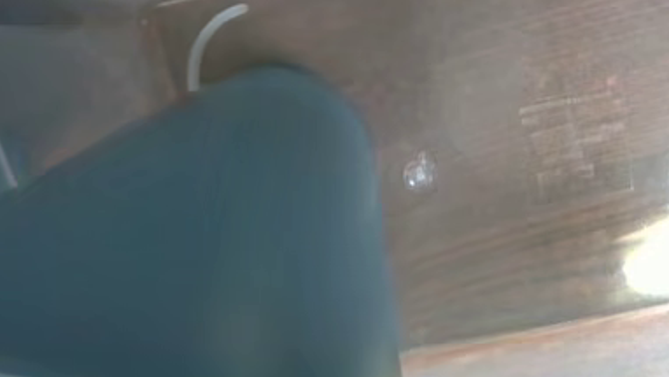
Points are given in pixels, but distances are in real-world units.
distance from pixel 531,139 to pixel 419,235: 0.058 m
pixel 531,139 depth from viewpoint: 0.209 m
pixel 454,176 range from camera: 0.217 m
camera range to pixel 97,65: 0.219 m
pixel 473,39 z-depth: 0.201 m
